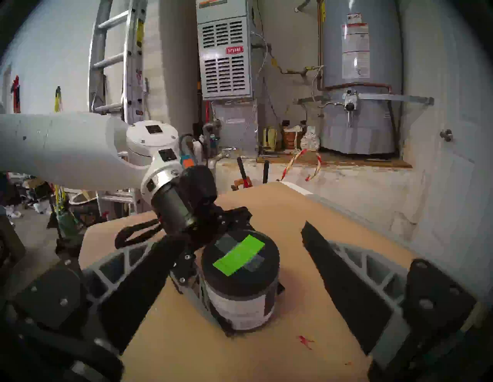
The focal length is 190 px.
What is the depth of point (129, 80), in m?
1.001
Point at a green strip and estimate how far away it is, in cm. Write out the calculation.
Pixel: (243, 252)
Endpoints: (220, 271), (259, 240)
Span in pixels = sqrt((259 - 220)^2 + (271 - 240)^2) = 50 px
Actual span: about 4.7 cm
Depth = focal length * actual span / span in pixels = 190 * 4.7 / 50 = 17.9 cm
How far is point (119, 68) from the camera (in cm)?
126.8
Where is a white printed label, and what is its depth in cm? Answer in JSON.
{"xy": [355, 61], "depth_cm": 111.6}
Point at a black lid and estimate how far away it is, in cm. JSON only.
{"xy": [249, 280], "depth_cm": 14.5}
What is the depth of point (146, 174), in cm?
23.9
